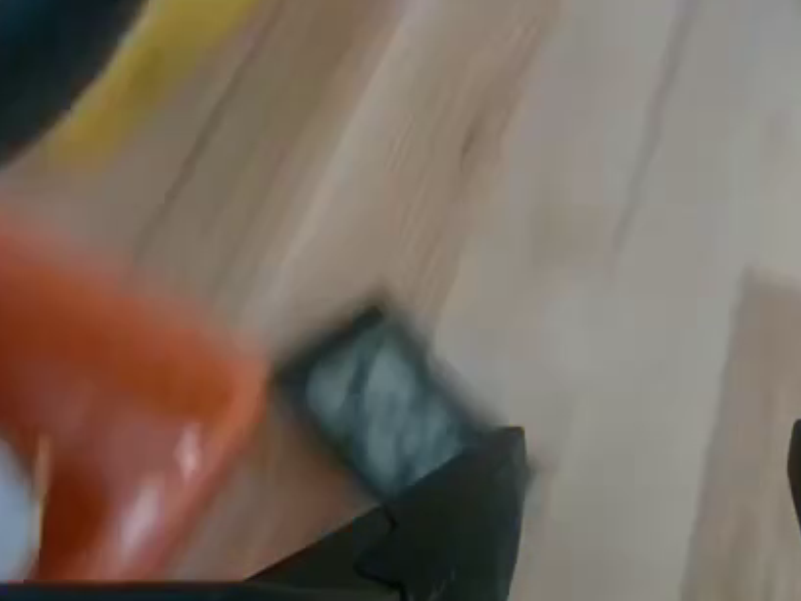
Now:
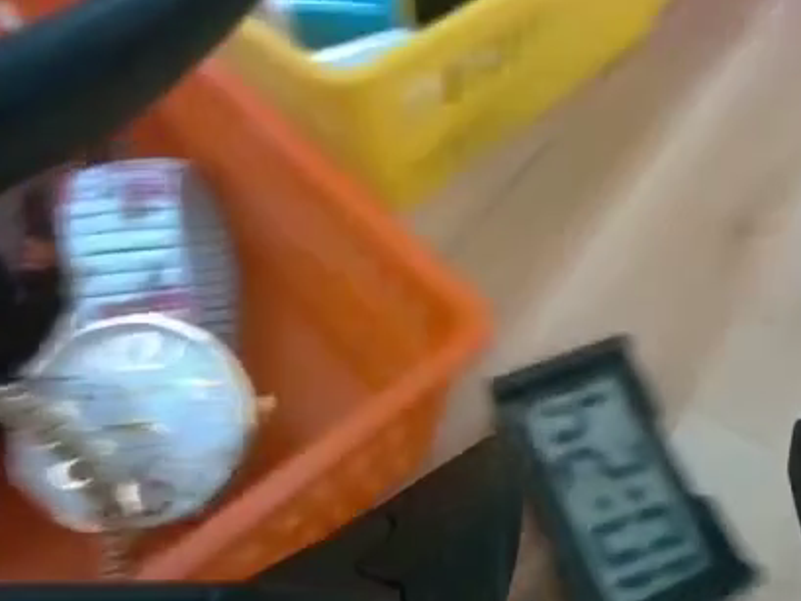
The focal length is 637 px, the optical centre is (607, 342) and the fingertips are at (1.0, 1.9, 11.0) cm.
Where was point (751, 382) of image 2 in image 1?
[501, 297]
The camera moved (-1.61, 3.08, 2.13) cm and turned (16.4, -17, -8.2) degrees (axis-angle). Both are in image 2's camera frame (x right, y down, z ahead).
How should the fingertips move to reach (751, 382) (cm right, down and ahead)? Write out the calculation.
In image 1: (501, 297)
Lens distortion: small
Corrected for the turn = (501, 297) rotated by (-16.4, 17, 8.2) degrees = (686, 481)
Parallax in y = 481 − 382 = 99 px
Pixels from centre = 481 − 342 = 139 px
Depth = (focal length × move down − pixels from centre × move ahead) / parallax = (637 × 3.08 − 139 × 2.13) / 99 = (1961.96 − 296.07) / 99 = 1665.89 / 99 = 16.8 cm
Right of the camera = (x − centre x) × depth / focal length = (751 − 607) × 16.8 / 637 = 3.8 cm
Down from the camera = (y − centre y) × depth / focal length = (382 − 342) × 16.8 / 637 = 1.1 cm
From the fingertips = (right, down, depth) − fingertips = (3.8, 1.1, 16.8) − (1.0, 1.9, 11.0) = (2.8, -0.8, 5.8) cm
Between the fingers? no
